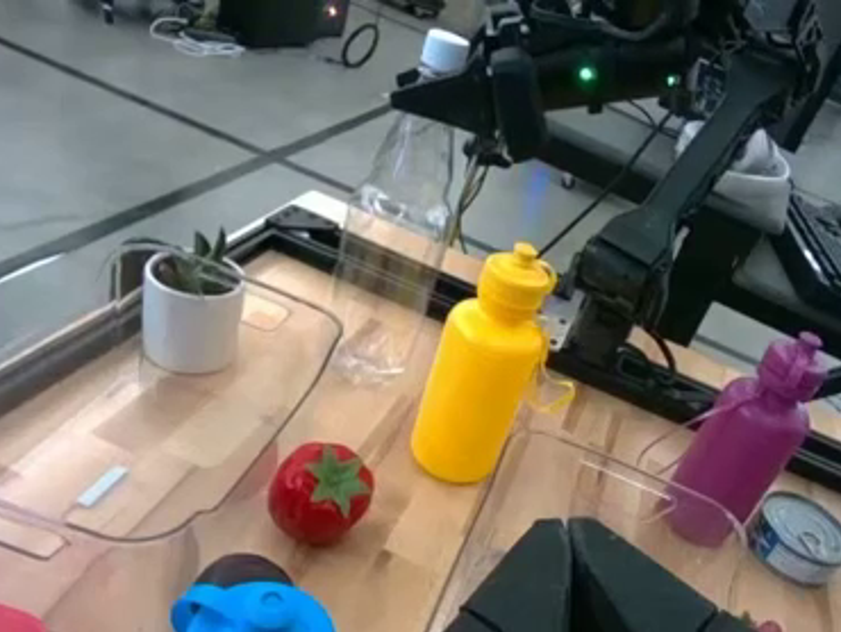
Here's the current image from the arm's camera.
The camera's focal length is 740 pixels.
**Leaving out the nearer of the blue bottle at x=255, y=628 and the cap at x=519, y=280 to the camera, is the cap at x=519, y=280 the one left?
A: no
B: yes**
B

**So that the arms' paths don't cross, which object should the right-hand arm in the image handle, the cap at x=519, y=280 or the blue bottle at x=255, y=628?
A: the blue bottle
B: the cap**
B

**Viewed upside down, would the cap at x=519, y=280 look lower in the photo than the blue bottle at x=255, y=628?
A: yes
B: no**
A

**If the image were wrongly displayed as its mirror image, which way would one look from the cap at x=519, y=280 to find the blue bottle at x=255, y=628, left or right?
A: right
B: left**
A

